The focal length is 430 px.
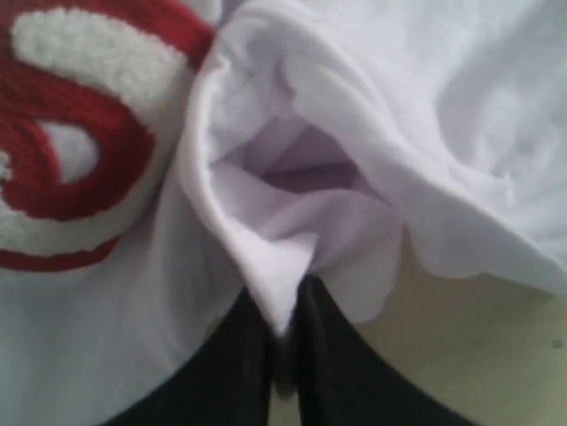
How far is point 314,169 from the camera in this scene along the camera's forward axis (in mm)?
143

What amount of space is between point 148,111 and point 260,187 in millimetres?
38

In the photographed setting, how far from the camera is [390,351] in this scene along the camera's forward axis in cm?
16.4

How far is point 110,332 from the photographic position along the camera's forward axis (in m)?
0.143

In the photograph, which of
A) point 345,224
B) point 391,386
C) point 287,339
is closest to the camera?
point 391,386

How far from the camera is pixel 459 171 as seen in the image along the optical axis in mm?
158

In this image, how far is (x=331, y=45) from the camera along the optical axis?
0.337 feet

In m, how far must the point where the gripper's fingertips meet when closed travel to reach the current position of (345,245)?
0.031

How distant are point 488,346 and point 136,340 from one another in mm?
128

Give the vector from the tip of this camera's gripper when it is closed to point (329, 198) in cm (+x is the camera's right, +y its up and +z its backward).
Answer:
(1.3, 3.0, -1.2)

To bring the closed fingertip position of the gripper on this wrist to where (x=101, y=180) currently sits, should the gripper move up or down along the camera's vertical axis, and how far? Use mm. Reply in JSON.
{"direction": "up", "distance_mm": 35}

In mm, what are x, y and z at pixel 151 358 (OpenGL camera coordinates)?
(-41, -52, -140)

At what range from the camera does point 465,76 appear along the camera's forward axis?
0.553ft

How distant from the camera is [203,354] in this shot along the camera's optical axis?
0.079m

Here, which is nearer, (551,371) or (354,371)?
(354,371)

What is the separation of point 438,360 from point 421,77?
10.6cm

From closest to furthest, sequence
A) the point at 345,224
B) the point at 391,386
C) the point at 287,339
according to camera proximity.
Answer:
the point at 391,386, the point at 287,339, the point at 345,224

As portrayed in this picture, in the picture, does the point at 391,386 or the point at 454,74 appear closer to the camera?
the point at 391,386

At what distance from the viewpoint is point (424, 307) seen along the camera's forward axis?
0.553ft

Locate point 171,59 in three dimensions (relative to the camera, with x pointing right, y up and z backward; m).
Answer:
(-0.025, 0.031, -0.100)

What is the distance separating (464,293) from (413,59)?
0.301ft

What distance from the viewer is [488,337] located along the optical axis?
0.168 meters

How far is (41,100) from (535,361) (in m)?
0.184

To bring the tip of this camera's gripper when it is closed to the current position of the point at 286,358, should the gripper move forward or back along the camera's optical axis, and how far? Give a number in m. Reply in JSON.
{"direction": "back", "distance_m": 0.024}

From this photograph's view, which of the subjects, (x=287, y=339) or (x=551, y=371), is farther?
(x=551, y=371)

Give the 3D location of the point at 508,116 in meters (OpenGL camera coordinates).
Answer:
(0.086, 0.029, -0.167)

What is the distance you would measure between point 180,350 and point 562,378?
0.142 meters
